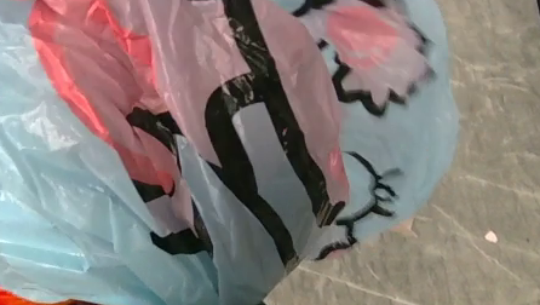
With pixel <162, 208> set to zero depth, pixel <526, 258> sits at 35.1 centimeters.
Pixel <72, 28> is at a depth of 8.6 centimeters.
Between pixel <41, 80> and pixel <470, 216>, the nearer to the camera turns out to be pixel <41, 80>.
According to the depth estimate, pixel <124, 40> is 8.6 centimeters from the camera.
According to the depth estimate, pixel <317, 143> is 9.3 centimeters from the camera.
